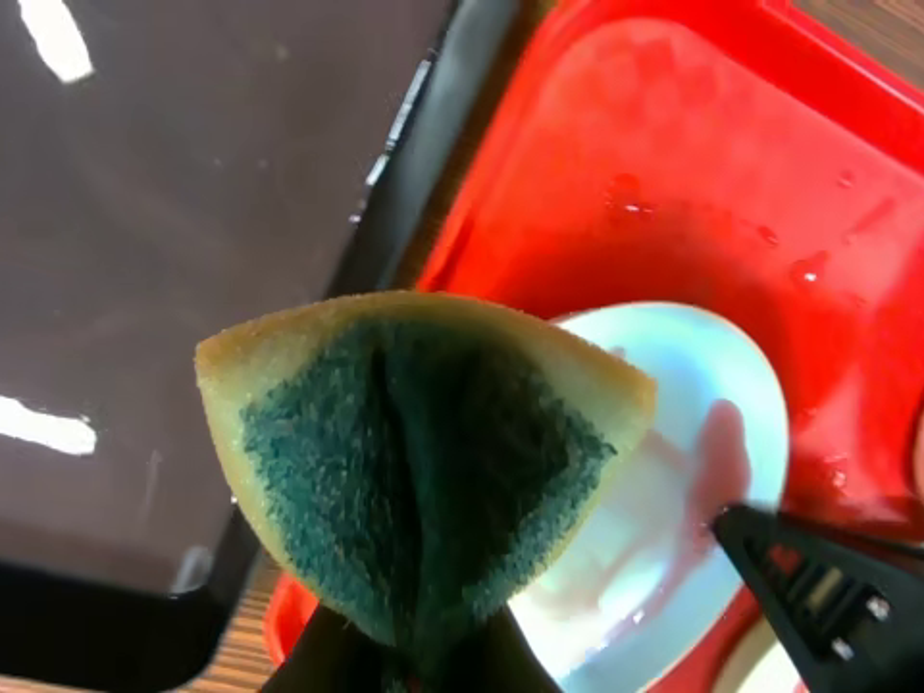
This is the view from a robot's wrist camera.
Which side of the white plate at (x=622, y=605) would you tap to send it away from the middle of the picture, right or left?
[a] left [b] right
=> a
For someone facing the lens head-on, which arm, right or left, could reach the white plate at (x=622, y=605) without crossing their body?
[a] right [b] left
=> b
